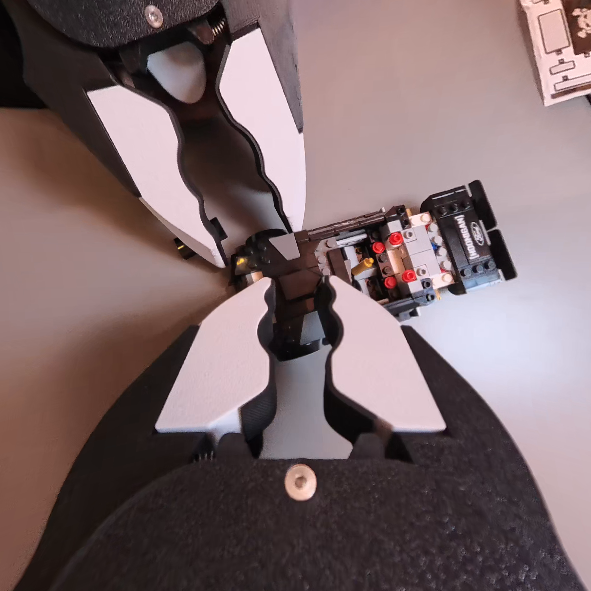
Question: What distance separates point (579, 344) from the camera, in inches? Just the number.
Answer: 7.1

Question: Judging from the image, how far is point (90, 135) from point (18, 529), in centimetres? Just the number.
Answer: 22.3

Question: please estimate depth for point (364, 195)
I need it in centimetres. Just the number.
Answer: 19.0

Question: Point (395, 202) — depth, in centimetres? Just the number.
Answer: 19.0

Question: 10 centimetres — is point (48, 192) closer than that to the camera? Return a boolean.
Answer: False

